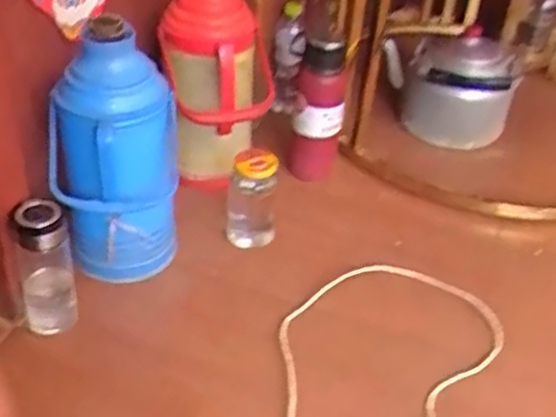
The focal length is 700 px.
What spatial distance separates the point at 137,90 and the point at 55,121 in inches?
4.70

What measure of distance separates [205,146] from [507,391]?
593 millimetres

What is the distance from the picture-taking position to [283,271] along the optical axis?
1051mm

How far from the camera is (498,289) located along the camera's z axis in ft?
3.87

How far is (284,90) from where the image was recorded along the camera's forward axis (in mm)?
1336

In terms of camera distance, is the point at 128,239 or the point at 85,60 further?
the point at 128,239

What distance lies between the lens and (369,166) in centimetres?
124.4

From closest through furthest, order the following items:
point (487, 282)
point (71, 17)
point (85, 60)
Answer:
point (85, 60) < point (71, 17) < point (487, 282)

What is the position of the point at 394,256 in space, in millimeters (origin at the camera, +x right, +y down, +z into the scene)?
(185, 76, 1122)

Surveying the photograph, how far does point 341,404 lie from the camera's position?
922mm

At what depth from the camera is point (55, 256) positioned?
0.86 meters

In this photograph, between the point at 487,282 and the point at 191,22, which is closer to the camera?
the point at 191,22

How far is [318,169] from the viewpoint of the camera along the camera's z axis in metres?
1.28

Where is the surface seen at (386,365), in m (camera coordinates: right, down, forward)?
(0.148, 0.214, 0.958)

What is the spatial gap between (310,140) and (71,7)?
0.45 meters

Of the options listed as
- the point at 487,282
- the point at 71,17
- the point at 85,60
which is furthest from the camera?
the point at 487,282

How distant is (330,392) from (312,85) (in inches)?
19.62

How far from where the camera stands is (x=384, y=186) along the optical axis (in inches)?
48.34

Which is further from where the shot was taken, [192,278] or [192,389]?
[192,278]

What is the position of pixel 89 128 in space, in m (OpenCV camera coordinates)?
(-0.233, -0.099, 0.870)

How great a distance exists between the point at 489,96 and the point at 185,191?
57.7 cm

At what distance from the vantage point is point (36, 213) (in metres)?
0.88

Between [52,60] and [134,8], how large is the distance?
10.29 inches
